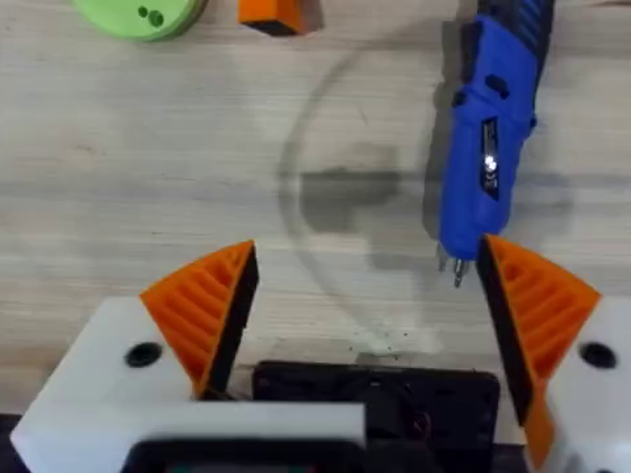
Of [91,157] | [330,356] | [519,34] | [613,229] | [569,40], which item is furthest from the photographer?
[330,356]

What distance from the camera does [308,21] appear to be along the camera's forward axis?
12.53 inches

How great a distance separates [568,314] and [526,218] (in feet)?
0.77

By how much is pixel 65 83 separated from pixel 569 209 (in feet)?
1.22

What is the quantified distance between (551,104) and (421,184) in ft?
0.34

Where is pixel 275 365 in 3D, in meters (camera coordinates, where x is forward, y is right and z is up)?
(0.398, -0.032, -0.106)

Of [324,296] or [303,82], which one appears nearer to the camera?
[303,82]

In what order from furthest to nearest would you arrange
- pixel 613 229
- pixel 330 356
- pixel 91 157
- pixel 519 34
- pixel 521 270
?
1. pixel 330 356
2. pixel 91 157
3. pixel 613 229
4. pixel 519 34
5. pixel 521 270

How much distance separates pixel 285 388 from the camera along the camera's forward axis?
0.40 m

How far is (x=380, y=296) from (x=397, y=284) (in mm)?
17

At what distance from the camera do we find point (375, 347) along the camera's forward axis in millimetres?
388

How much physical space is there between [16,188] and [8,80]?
79 mm

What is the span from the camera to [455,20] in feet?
1.00

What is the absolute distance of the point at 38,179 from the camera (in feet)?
1.24

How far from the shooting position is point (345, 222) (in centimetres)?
35.8

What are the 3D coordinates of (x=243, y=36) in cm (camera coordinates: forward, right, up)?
(32.7, -4.8, 13.5)

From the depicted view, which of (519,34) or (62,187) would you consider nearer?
(519,34)

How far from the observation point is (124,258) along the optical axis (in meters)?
0.39

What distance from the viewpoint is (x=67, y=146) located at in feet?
1.21

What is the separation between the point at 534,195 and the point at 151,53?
285 mm

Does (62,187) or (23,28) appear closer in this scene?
(23,28)

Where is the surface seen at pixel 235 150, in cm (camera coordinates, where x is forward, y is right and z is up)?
(35.2, -5.7, 6.2)

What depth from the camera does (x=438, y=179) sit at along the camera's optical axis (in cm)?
33.9
